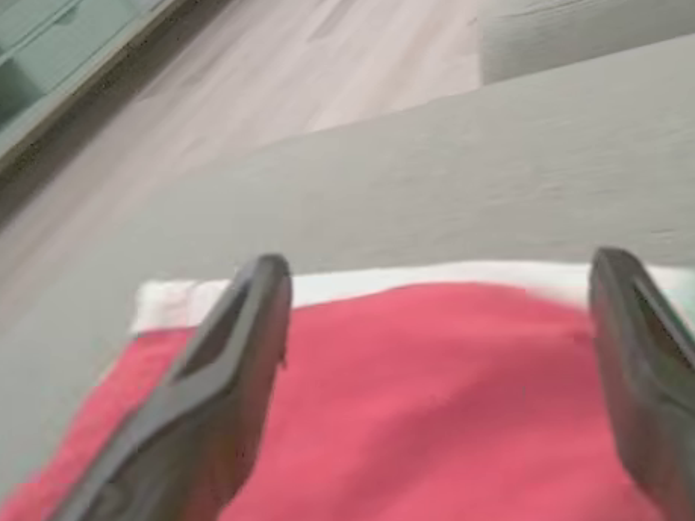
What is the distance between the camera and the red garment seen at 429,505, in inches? 5.5
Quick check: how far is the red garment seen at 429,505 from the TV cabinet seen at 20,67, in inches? 90.4
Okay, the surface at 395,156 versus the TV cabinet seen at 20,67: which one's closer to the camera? surface at 395,156
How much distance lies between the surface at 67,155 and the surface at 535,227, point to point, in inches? 90.5
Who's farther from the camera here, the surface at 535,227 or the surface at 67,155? surface at 67,155
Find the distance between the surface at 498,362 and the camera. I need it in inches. 5.6
